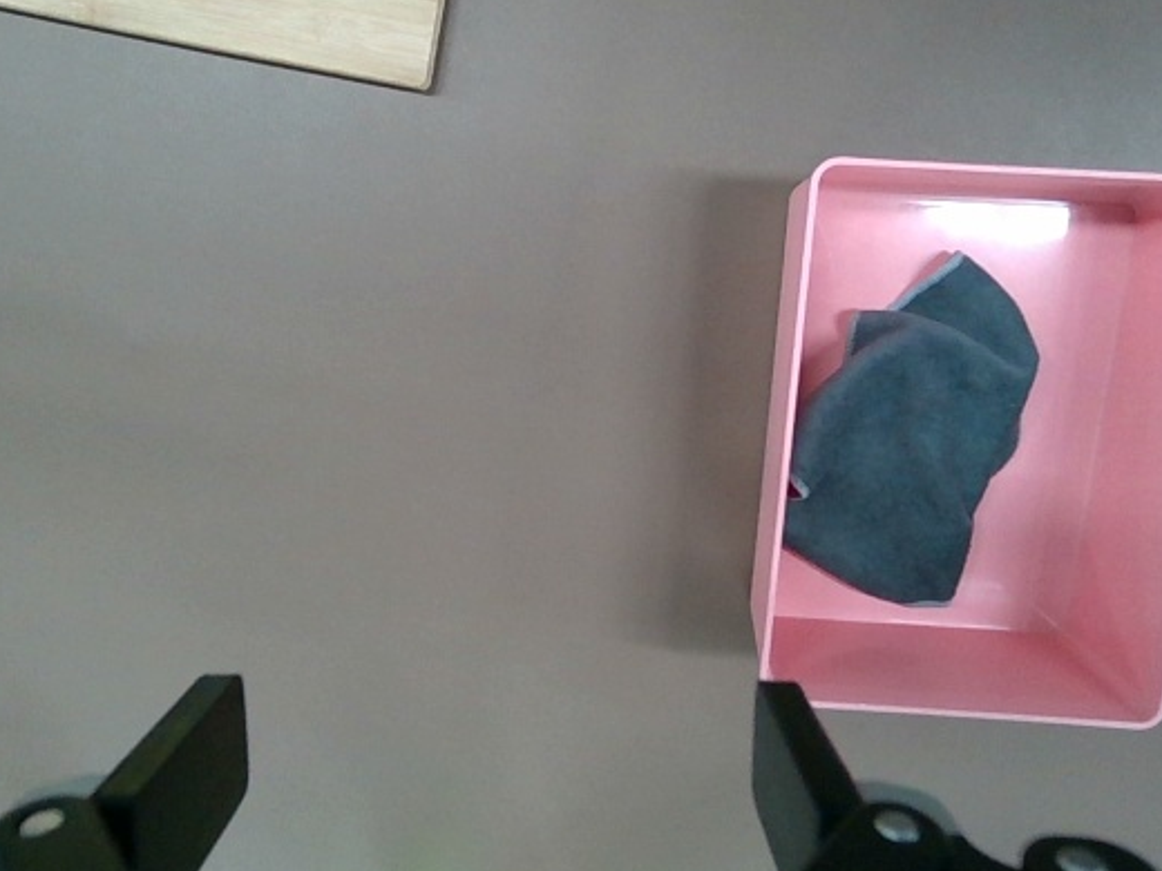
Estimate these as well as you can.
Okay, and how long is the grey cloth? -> Approximately 22.7 centimetres.
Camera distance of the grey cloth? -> Looks like 55.7 centimetres.
